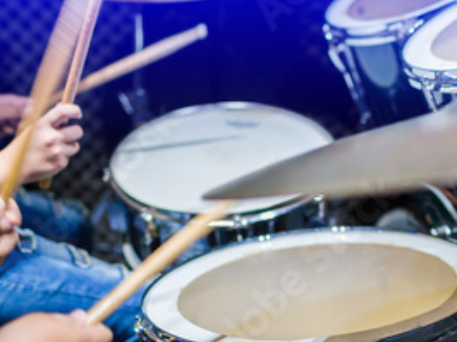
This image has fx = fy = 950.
Say which is nearer to the lens: the white drum head seen at column 315, row 289 or the snare drum seen at column 205, row 165.
Answer: the white drum head
Roughly how long would you say the snare drum seen at column 205, row 165 is?
Answer: 0.34 metres
How far away does the wooden drumstick seen at column 141, row 59 sit from the point where this was shot?
Answer: 1.39 metres
